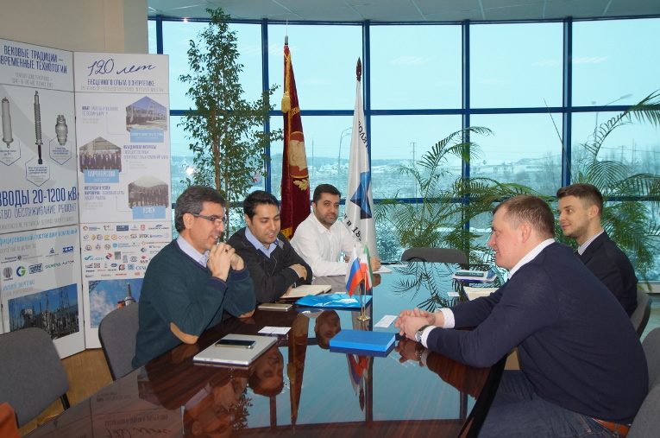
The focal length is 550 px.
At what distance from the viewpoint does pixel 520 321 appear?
5.92 feet

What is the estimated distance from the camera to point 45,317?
4.19 m

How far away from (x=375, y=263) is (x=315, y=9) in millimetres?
3660

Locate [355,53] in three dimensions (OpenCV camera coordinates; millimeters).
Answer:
(318, -2106, 6953)

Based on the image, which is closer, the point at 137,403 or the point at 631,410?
the point at 137,403

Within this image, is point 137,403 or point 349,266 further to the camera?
point 349,266

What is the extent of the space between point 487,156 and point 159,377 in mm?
6013

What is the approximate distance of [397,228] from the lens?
6.61m

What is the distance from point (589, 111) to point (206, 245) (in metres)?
6.00

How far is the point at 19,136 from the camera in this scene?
4020 mm

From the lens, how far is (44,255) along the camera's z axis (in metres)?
4.20

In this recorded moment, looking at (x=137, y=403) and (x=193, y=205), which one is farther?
(x=193, y=205)

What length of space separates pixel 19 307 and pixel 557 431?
376 centimetres

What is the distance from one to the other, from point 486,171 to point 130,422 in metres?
6.28

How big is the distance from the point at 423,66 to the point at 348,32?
1.05 metres

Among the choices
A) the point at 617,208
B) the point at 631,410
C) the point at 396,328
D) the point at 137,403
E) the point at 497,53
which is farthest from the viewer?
the point at 497,53

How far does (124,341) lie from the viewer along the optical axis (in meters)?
2.21

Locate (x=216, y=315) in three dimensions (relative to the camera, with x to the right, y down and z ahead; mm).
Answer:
(-497, 425, 2402)

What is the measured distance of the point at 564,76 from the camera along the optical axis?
6.83 meters

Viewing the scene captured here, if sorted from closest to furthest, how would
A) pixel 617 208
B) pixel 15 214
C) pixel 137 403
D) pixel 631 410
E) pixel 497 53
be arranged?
pixel 137 403 < pixel 631 410 < pixel 15 214 < pixel 617 208 < pixel 497 53

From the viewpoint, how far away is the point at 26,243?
4062 mm

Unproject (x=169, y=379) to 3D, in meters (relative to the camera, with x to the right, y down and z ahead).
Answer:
(-0.51, 0.51, 1.72)

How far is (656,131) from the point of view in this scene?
6895mm
